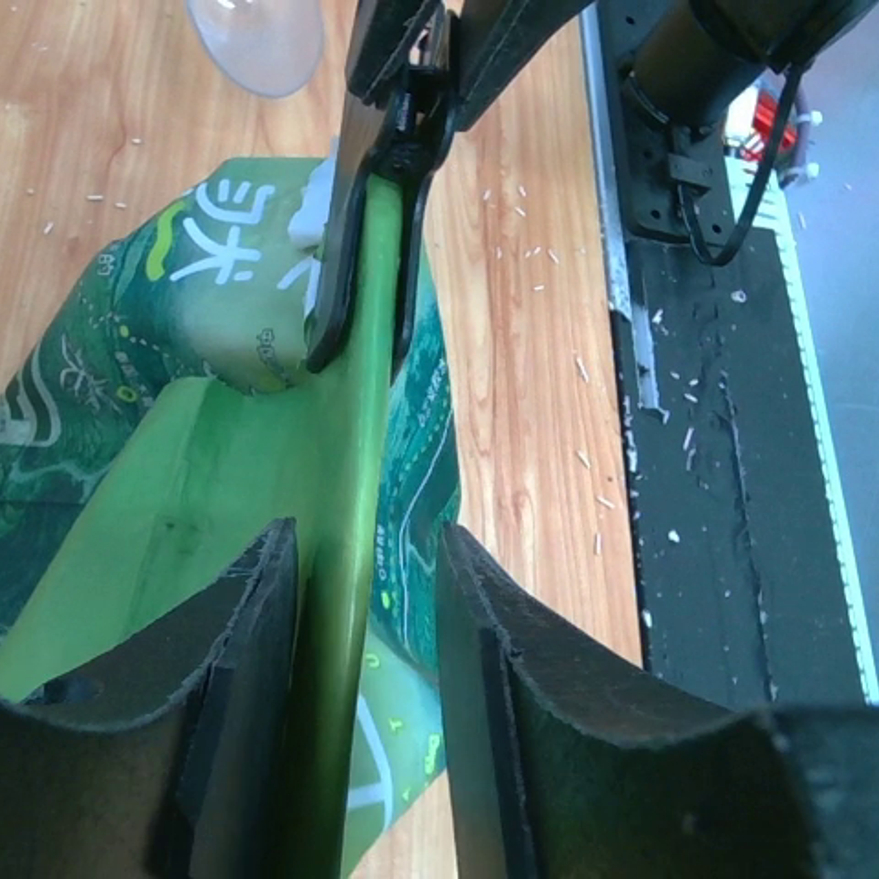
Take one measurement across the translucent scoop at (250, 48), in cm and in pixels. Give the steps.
True size ≈ 5.9 cm
Endpoints: (206, 48), (321, 48)
Apparent size = 321 − 206 = 115 px
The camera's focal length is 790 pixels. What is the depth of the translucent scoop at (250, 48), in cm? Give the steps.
Distance from the camera = focal length × true size / apparent size = 790 × 5.9 / 115 = 40.5 cm
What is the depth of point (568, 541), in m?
0.359
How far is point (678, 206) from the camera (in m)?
0.439
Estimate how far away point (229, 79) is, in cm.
38.3
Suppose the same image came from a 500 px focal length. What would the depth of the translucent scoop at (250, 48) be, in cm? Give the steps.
Distance from the camera = focal length × true size / apparent size = 500 × 5.9 / 115 = 25.7 cm
